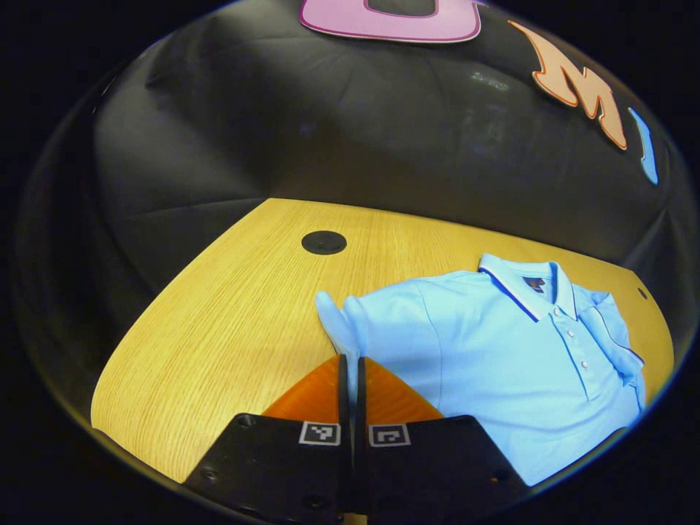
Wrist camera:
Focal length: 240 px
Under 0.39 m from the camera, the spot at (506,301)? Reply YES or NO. YES
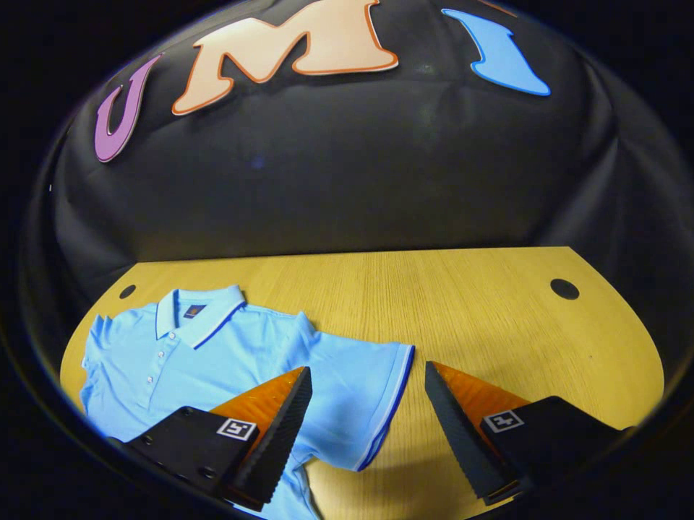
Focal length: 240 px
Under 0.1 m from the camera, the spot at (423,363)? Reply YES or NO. NO
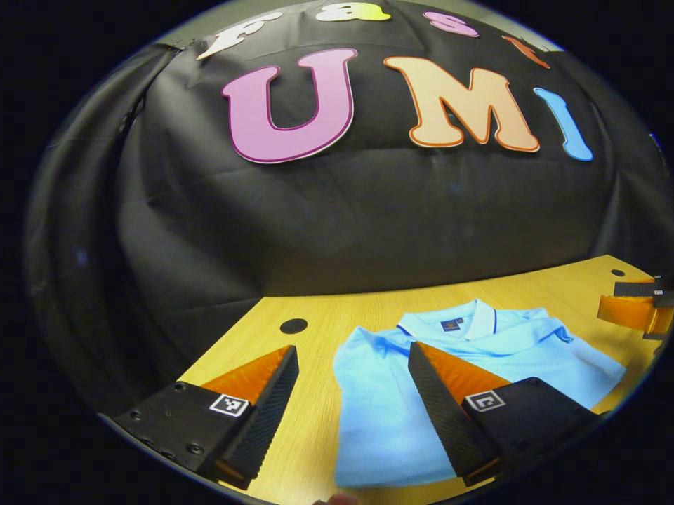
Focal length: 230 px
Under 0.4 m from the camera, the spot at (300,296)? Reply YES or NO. NO
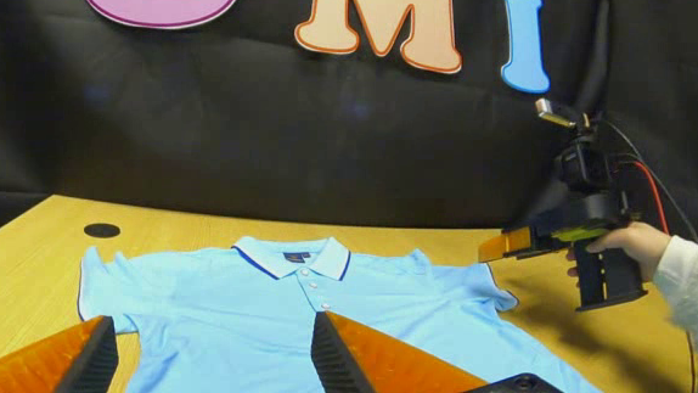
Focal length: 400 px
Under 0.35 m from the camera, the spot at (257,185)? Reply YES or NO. NO
